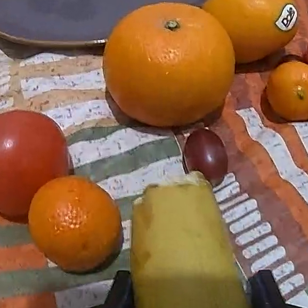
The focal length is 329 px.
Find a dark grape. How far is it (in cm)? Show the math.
Location: (205, 153)
Endpoints: (184, 143), (228, 166)
Size in the image = √((228 − 184)² + (166 − 143)²) = 50 px
True size ≈ 2.2 cm
Distance = focal length × true size / size in the image = 329 × 2.2 / 50 = 14.5 cm
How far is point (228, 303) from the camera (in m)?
0.09
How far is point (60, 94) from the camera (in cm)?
16.2
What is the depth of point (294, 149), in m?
0.16
